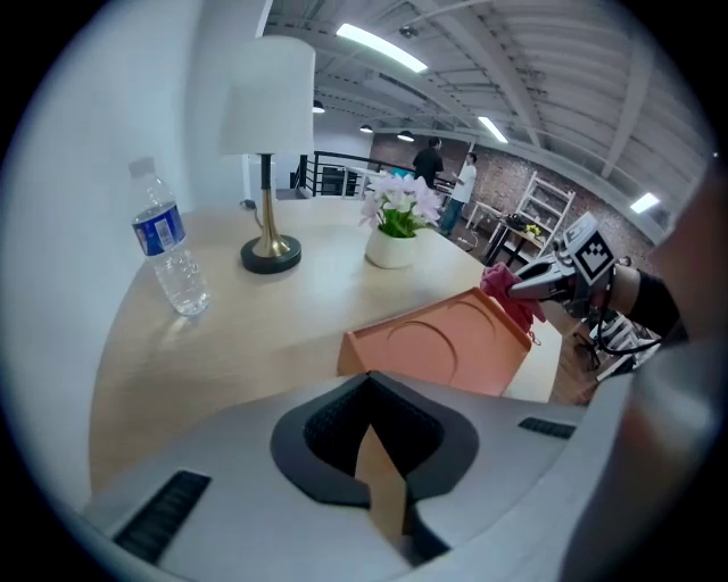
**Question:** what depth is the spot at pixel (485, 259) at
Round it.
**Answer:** 272 cm.

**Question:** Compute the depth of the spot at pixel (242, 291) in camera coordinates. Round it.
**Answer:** 27 cm.

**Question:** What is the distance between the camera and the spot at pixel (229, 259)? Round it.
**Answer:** 32 cm.

